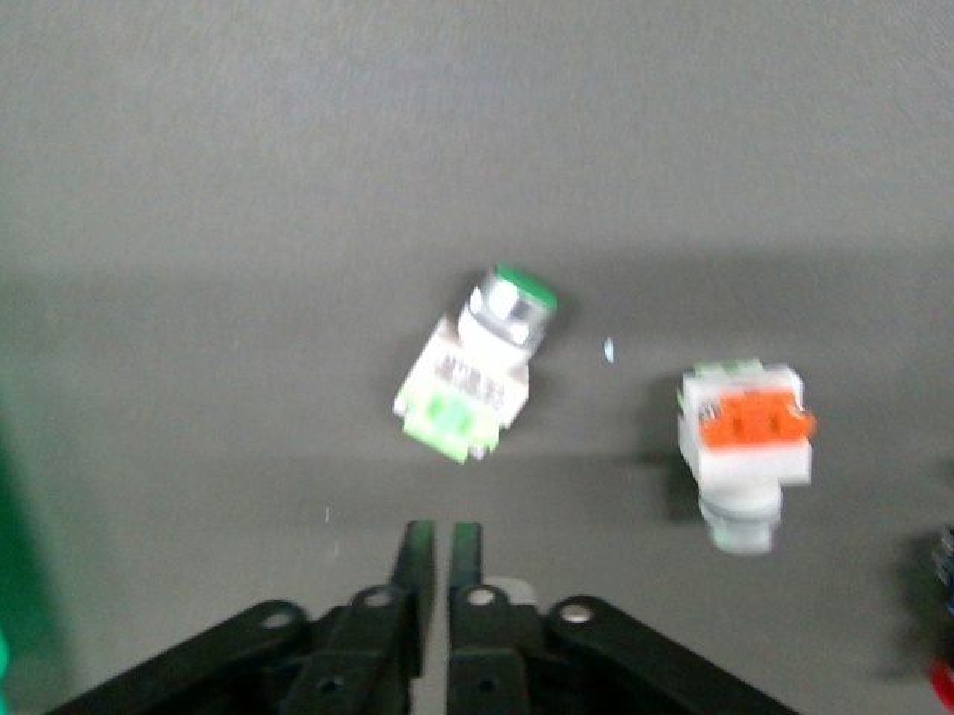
Jaw opening for the orange terminal block? Give it in m.
~0.018 metres
What's the z-distance of the orange terminal block from the camera? Give it in m.
~0.187 metres
Report the longest visible dimension of the orange terminal block. Give it in m.
~0.035 metres
